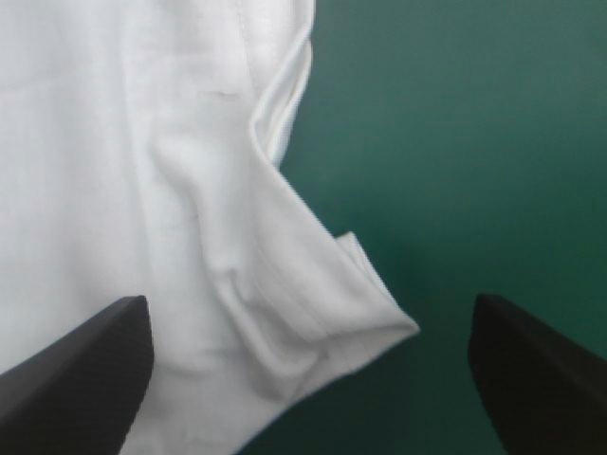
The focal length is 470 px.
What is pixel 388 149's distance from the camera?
0.459 ft

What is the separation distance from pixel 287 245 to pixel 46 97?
74 millimetres

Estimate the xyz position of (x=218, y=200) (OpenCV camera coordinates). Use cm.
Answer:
(-2.3, -0.1, 13.0)

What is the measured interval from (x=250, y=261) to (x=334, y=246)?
23 mm

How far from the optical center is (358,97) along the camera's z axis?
136 millimetres

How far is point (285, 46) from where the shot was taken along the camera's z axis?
0.420 ft

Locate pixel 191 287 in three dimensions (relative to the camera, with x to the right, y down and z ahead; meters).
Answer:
(-0.032, 0.024, 0.135)

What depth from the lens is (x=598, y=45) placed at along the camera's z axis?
0.474ft

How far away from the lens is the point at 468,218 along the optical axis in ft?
0.484

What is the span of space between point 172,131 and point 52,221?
4.0 centimetres

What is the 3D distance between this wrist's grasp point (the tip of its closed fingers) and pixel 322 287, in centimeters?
1.3

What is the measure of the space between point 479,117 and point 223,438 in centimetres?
12.3

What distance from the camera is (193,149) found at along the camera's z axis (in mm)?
130

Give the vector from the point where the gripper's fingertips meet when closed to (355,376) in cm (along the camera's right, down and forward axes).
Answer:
(1.5, 2.3, 2.8)

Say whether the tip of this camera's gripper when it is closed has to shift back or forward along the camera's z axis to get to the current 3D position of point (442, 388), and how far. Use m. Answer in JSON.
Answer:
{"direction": "forward", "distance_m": 0.034}

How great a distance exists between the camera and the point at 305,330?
0.399 ft

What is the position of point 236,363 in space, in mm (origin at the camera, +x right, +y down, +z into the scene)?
(-19, 46, 137)

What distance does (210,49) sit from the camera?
126 mm

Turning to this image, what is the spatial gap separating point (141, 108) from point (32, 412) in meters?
0.080

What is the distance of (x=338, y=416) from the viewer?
153mm

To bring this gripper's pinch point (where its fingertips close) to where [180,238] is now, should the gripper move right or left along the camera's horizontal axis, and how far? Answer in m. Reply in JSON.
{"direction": "left", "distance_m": 0.036}

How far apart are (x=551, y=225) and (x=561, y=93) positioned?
0.136ft
